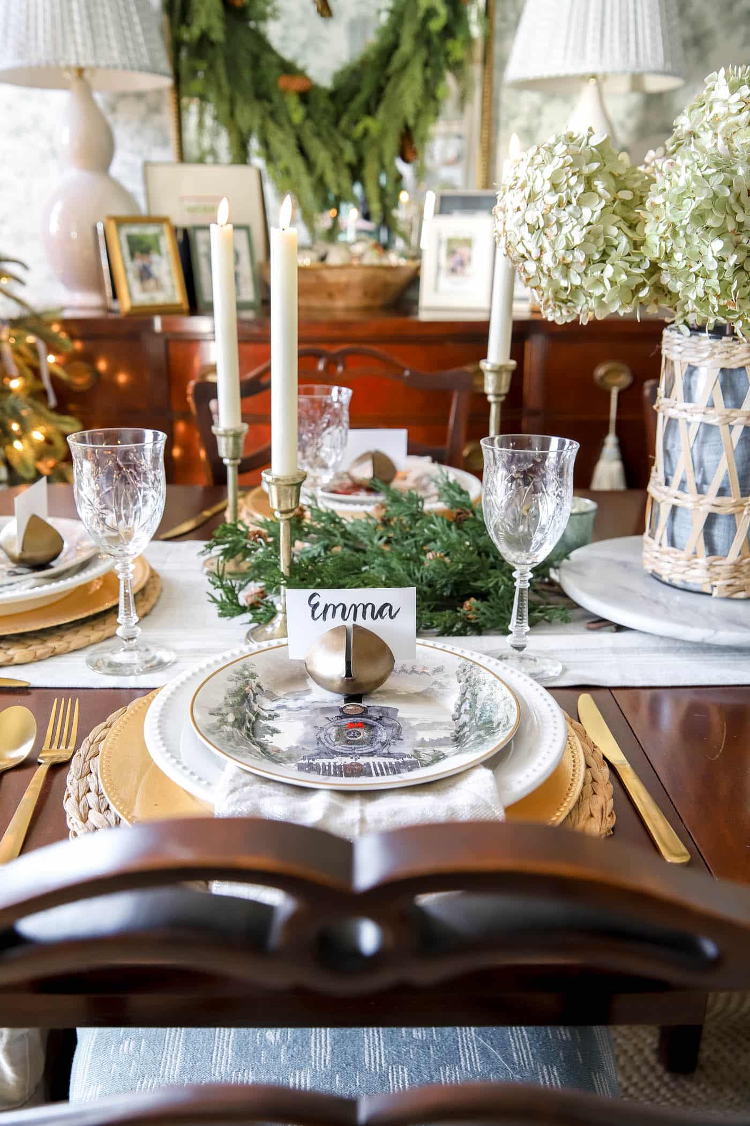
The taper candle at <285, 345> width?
2.1 centimetres
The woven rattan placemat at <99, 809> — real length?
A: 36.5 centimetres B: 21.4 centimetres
A
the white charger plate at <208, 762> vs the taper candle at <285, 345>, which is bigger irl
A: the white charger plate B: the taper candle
A
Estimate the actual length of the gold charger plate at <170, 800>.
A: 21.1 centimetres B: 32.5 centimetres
B
